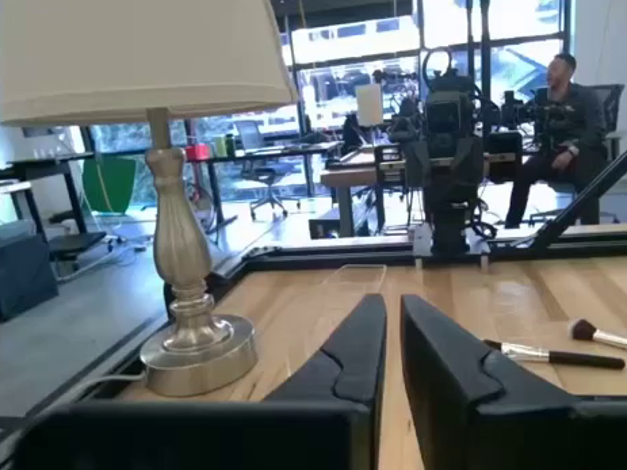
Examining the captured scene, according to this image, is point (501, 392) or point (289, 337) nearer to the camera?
point (501, 392)

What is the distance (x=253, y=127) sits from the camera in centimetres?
479.8

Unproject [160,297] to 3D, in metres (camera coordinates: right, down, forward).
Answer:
(-1.079, 0.444, 3.215)

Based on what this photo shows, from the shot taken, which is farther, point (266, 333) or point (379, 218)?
point (379, 218)

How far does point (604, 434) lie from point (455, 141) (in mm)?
559

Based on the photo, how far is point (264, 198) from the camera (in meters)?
5.022

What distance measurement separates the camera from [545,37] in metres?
4.030

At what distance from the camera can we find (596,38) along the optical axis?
3.801 meters

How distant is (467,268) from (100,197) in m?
5.135

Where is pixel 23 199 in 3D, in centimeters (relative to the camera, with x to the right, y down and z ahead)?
(-250.6, -30.4, 402.5)

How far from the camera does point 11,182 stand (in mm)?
3609

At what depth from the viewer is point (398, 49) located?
13.916 feet

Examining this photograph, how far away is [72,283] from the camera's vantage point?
376.2cm

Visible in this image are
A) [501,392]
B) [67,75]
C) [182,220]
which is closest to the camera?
[501,392]

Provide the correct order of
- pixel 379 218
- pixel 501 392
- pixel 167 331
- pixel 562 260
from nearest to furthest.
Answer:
1. pixel 501 392
2. pixel 167 331
3. pixel 562 260
4. pixel 379 218

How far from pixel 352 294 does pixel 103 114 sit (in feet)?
1.349

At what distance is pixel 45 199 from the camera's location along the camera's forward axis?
457.9 centimetres

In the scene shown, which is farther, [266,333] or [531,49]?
[531,49]

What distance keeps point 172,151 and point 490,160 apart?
39.3 cm

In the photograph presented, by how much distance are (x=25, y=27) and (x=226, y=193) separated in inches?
189.14

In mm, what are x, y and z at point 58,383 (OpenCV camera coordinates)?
(-1239, 730, 2238)

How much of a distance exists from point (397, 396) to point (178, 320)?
24.9 centimetres

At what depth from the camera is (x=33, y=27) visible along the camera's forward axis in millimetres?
339
